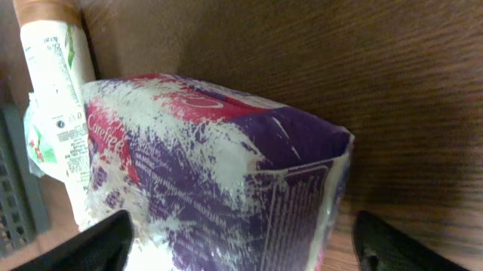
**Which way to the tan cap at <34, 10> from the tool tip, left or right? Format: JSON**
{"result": "left"}

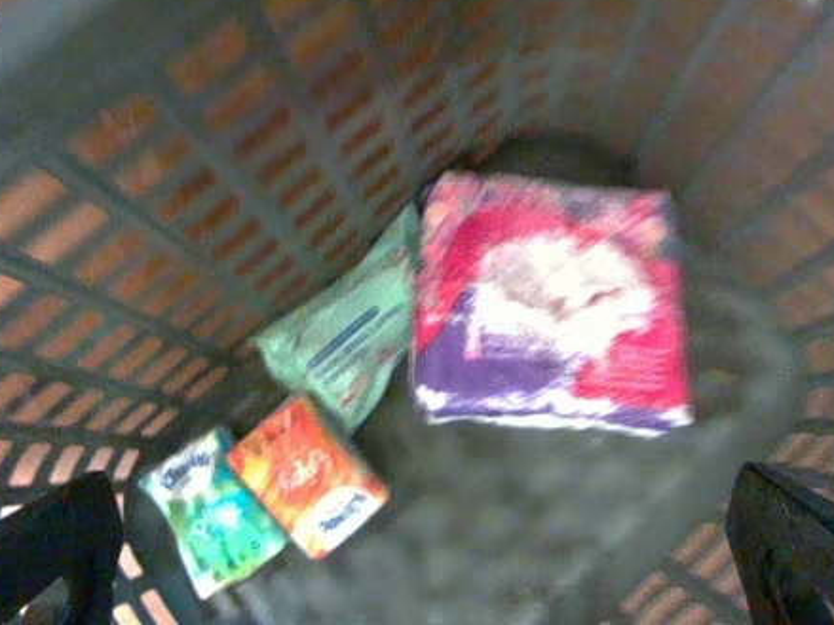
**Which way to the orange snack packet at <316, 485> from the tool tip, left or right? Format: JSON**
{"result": "left"}

